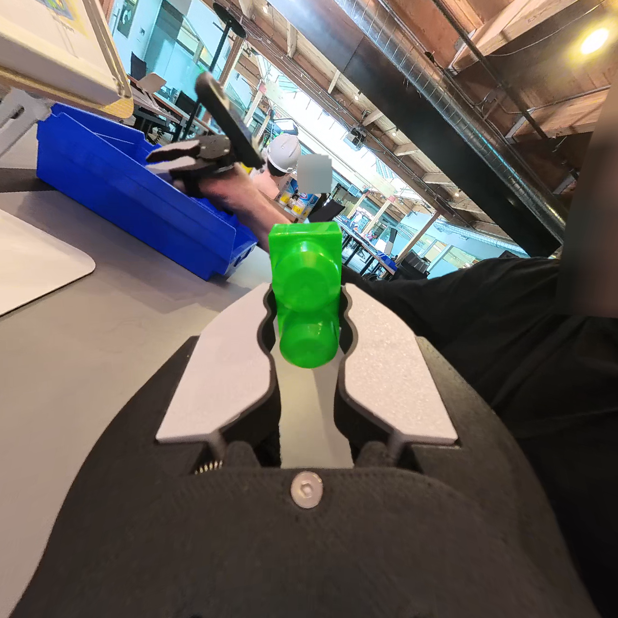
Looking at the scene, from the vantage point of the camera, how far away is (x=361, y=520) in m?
0.04

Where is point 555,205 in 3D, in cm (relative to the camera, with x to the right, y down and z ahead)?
(356.6, -149.5, 375.7)

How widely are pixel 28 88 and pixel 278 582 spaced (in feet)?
0.93

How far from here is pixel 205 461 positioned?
0.06m

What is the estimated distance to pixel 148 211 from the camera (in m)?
0.37

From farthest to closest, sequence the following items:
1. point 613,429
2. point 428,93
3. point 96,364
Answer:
point 428,93 > point 613,429 > point 96,364

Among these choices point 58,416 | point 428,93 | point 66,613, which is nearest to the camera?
point 66,613

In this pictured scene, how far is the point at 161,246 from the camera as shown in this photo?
0.39 m

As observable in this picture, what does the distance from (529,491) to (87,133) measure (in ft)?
1.63

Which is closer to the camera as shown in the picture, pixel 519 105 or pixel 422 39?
pixel 519 105

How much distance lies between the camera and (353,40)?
10.775 ft

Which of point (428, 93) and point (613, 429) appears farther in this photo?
point (428, 93)

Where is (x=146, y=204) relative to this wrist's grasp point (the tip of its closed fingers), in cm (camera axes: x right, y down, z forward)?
(-22.7, -13.5, 22.0)

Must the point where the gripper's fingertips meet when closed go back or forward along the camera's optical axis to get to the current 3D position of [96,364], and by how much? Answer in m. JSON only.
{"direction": "forward", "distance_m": 0.068}

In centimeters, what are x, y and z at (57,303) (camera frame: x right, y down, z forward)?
(-22.5, -0.5, 23.2)

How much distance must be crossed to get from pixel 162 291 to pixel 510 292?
1.659 ft

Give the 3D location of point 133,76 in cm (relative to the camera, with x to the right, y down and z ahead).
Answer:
(-235.4, -311.6, 346.9)

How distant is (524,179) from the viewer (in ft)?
11.93

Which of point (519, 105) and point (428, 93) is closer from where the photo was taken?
point (519, 105)

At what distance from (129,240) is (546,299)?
0.60m

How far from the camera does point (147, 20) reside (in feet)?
16.13

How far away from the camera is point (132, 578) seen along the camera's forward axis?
1.54 inches

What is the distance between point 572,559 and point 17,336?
47.9 centimetres

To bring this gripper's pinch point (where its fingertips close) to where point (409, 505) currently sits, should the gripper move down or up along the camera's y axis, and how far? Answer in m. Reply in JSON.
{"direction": "down", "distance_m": 0.046}

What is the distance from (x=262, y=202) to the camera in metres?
0.44

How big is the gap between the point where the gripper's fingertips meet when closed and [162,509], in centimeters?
11.0

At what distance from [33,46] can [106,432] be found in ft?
0.74
